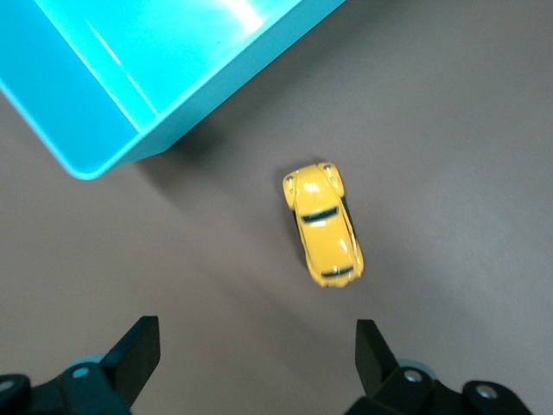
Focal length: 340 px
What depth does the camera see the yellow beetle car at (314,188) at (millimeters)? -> About 259 millimeters.
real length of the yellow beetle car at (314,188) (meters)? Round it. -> About 0.10 meters.
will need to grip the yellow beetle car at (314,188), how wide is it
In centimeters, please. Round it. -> About 4 centimeters.
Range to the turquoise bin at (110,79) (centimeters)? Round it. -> About 28 centimeters.
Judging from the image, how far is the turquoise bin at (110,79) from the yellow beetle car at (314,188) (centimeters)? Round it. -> About 19 centimeters.
